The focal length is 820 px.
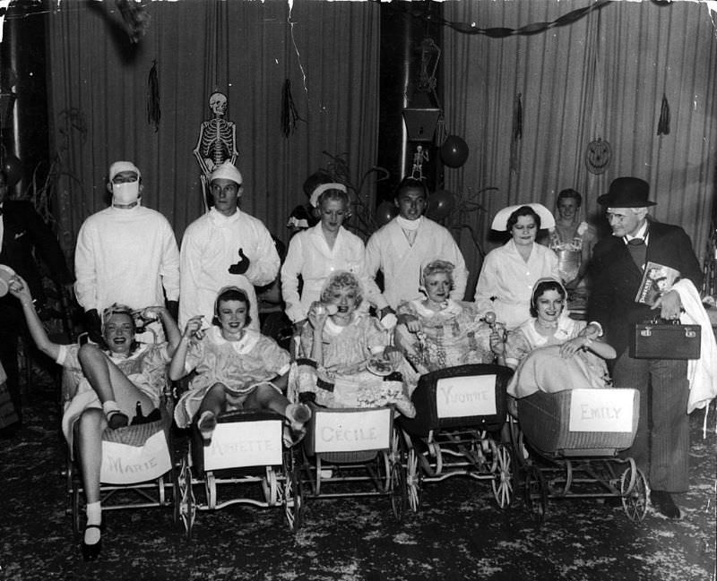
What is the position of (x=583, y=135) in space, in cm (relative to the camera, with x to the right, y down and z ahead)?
(279, -193, 1018)

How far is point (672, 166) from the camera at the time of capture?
1028 centimetres

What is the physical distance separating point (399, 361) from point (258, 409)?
978 mm

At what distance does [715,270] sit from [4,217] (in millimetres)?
5835

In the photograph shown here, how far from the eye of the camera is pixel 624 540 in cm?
446

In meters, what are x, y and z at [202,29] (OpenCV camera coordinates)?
(-1.83, -3.05, 9.59)

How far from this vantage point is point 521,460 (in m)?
4.82

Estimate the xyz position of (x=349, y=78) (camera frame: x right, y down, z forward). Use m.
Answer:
(-0.10, -2.58, 9.95)

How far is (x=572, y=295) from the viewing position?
249 inches

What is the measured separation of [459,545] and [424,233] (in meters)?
2.60

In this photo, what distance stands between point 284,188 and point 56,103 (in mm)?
2787

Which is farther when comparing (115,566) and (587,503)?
(587,503)

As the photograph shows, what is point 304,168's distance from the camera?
33.0 ft

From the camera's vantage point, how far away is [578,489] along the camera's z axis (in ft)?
17.4

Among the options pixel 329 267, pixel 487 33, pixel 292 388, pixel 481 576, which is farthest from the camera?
pixel 487 33

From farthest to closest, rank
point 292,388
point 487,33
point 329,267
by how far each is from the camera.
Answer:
point 487,33 → point 329,267 → point 292,388

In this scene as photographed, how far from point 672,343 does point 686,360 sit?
27cm

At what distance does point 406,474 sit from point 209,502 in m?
1.21

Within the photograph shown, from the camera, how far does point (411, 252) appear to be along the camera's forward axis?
6.23 metres

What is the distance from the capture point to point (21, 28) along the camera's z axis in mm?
8930

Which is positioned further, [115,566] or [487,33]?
[487,33]

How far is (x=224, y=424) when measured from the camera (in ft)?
13.9

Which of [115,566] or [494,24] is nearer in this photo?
[115,566]
